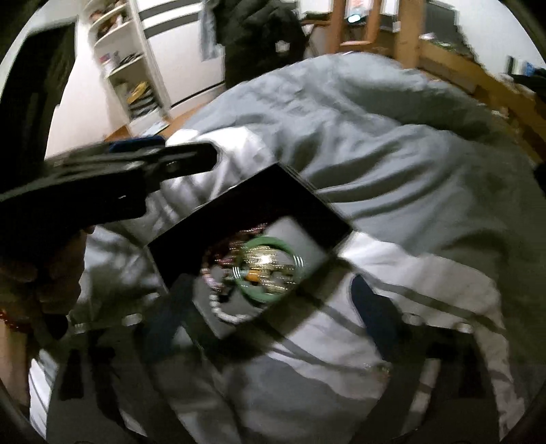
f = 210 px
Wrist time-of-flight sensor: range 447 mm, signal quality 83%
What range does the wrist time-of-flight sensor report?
447 mm

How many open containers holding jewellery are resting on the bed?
There is one open container holding jewellery on the bed.

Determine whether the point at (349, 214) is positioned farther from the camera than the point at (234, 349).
yes

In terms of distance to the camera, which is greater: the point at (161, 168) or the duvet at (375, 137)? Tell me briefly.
It would be the duvet at (375, 137).

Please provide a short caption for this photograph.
Jewellery in an open container on a bed

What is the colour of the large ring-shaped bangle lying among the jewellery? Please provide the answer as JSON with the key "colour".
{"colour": "green"}

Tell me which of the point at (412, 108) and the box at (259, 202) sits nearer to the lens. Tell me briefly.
The box at (259, 202) is nearer.

